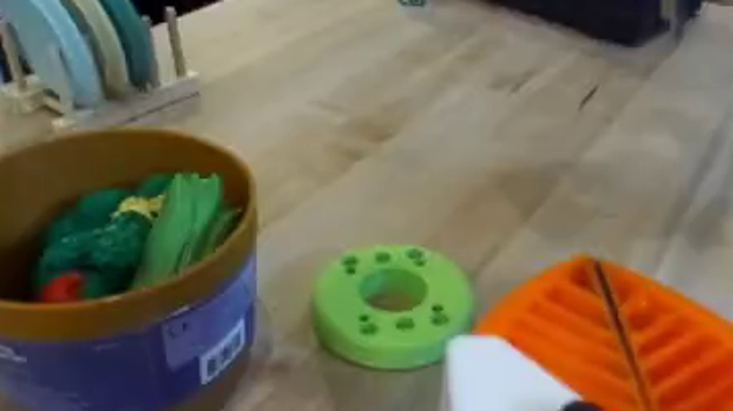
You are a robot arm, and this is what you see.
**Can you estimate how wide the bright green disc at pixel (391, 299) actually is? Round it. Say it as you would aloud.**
nine centimetres

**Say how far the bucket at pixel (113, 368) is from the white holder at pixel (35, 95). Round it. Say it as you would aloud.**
thirty-nine centimetres

